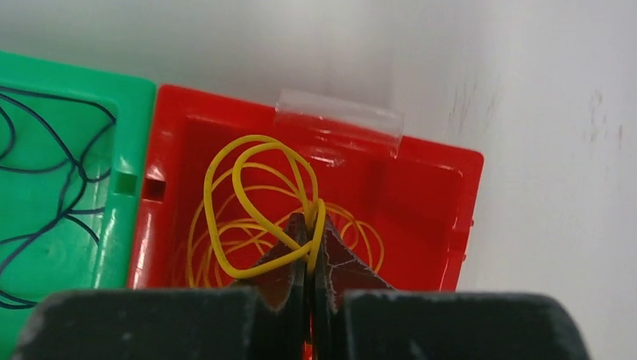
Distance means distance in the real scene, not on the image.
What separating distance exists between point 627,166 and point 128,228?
0.952 ft

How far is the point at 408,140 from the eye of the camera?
0.135m

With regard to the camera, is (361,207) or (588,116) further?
(588,116)

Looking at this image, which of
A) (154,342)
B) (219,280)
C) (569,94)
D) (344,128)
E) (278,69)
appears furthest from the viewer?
(569,94)

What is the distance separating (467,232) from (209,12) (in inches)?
6.43

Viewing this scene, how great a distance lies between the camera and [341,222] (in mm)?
209

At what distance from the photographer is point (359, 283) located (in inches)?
3.19

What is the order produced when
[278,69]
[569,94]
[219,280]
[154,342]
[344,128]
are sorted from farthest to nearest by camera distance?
[569,94] > [278,69] > [219,280] > [344,128] > [154,342]

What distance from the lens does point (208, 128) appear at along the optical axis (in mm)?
127

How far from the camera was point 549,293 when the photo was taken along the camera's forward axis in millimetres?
246

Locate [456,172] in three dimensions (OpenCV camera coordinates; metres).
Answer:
(0.051, -0.003, 0.140)

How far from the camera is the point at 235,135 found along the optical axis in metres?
0.131

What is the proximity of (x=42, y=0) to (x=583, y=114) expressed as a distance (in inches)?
12.15

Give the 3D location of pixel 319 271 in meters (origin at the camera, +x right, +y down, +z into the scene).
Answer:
(0.000, 0.021, 0.088)

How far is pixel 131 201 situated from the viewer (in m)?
0.124

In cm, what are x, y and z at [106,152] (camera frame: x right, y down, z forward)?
(-10.7, -1.4, 18.9)

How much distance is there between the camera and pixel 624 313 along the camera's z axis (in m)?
0.257

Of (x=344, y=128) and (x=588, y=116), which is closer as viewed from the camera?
(x=344, y=128)

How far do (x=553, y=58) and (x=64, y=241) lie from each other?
0.293 meters

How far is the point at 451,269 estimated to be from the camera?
0.145 m

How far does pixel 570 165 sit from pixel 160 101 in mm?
240

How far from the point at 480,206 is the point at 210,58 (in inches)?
6.99

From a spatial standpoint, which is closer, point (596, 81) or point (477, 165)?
point (477, 165)
